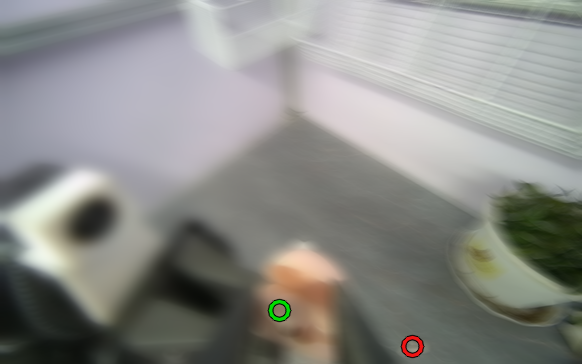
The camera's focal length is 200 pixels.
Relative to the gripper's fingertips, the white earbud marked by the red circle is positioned 203 mm right, 312 mm down and 123 mm forward.
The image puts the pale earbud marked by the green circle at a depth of 95 mm.
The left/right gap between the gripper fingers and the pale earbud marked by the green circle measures 6 mm left.
